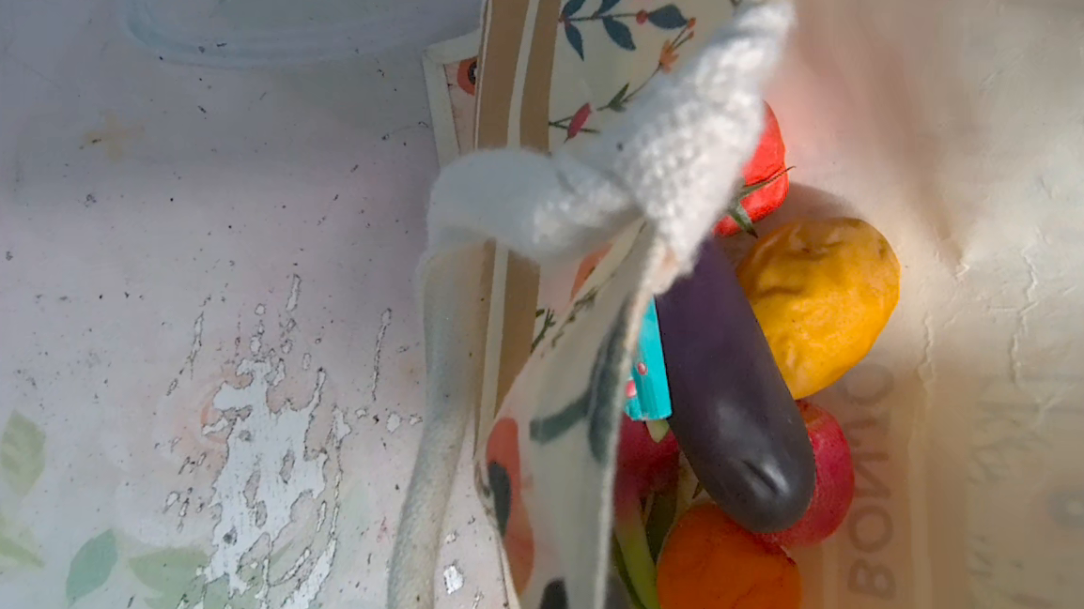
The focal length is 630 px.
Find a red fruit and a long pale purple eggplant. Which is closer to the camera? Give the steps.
Red fruit: at (831, 500), depth: about 26.8 cm
Long pale purple eggplant: at (737, 421), depth: about 22.8 cm
Depths: 22.8 < 26.8
Closer: long pale purple eggplant
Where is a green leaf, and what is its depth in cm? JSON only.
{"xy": [92, 562], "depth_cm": 27.4}
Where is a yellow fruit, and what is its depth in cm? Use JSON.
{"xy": [819, 273], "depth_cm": 26.5}
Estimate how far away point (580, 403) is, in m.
0.086
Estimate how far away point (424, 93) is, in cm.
35.2
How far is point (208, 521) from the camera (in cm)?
29.1
